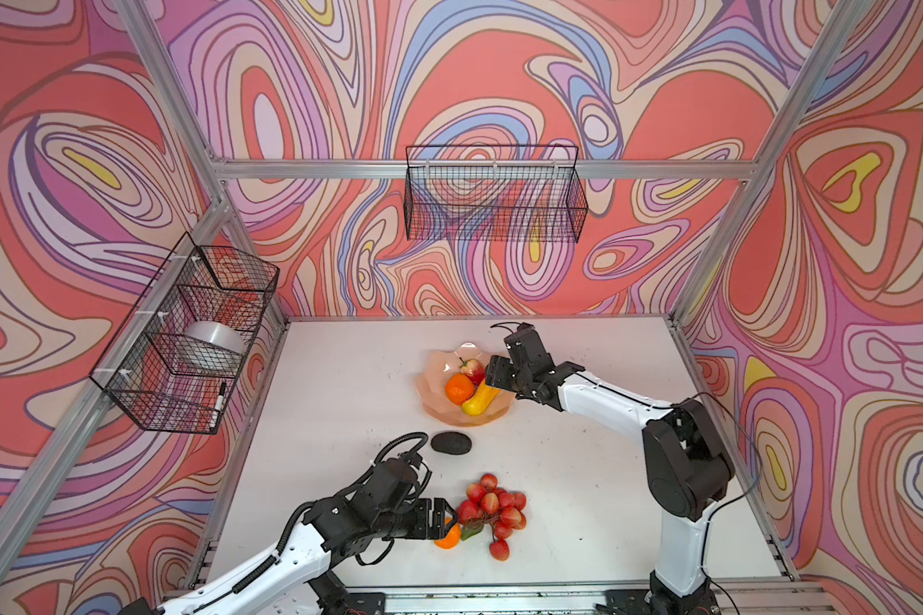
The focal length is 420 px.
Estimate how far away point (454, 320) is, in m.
1.279
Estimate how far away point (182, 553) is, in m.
0.821
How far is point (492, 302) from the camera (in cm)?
125.5
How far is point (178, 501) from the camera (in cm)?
81.2
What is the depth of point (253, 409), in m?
1.087
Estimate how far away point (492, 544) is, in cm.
81.1
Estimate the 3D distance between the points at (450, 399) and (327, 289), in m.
0.500
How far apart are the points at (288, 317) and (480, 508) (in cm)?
84.1
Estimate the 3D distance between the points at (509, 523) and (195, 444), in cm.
67.4
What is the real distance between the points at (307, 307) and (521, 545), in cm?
89.0
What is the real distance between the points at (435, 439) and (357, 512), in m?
0.343
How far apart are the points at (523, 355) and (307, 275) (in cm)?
71.4
